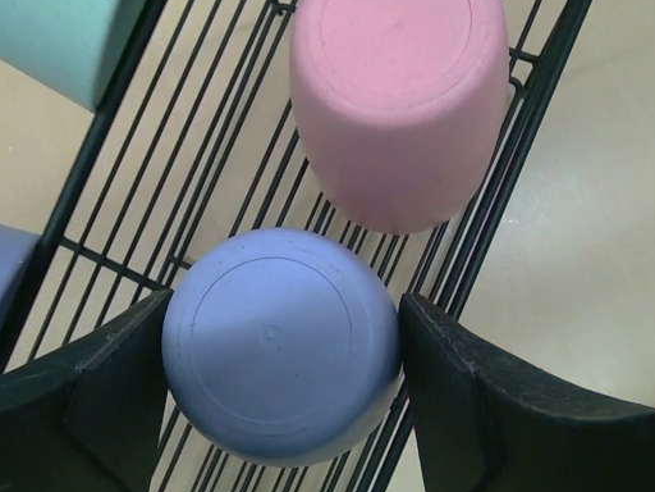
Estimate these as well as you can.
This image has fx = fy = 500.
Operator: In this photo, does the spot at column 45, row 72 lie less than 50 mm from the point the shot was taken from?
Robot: no
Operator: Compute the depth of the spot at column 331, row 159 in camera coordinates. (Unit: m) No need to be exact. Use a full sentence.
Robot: From the viewpoint of this photo, the spot at column 331, row 159 is 0.15 m away.
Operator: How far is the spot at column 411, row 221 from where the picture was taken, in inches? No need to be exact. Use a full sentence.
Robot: The camera is separated from the spot at column 411, row 221 by 8 in.
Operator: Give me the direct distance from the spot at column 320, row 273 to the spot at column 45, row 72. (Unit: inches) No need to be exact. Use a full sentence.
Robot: As the crow flies, the spot at column 320, row 273 to the spot at column 45, row 72 is 3 in.
